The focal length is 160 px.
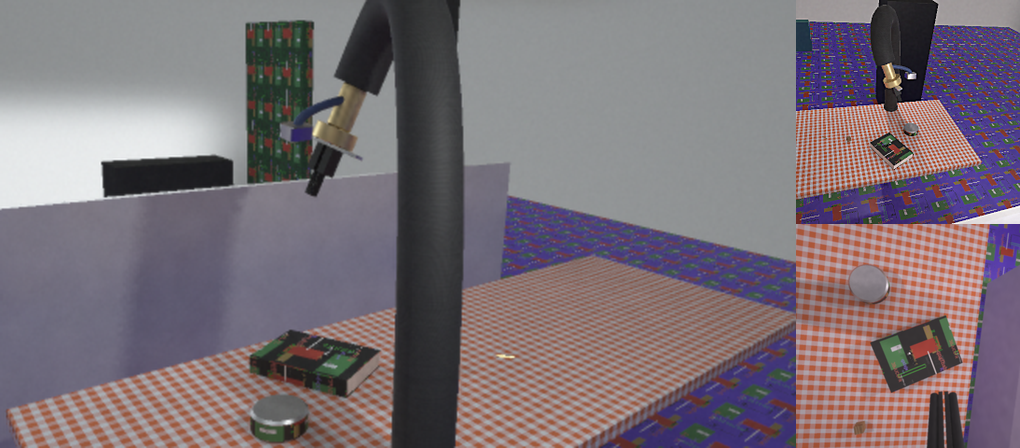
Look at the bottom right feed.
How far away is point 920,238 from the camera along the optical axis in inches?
15.64

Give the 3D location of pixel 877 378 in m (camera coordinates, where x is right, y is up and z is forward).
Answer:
(-0.071, -0.107, 0.420)

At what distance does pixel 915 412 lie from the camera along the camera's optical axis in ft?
1.385

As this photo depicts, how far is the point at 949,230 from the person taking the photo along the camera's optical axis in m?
0.394

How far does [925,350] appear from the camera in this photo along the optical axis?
0.381 meters

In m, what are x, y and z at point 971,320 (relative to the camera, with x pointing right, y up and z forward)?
(0.178, 0.044, 0.404)

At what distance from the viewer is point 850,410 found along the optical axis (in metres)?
0.426

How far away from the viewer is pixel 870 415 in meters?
0.425

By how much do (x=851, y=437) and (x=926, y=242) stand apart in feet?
1.736

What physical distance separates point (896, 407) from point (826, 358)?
0.685 feet

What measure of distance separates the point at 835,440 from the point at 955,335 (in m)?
0.397

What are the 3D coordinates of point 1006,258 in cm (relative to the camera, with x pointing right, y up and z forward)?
(76.0, 60.7, 107.3)

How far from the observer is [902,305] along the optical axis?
408 millimetres

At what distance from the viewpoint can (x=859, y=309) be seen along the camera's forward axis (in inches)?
16.19

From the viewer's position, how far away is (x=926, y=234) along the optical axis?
1.300 feet
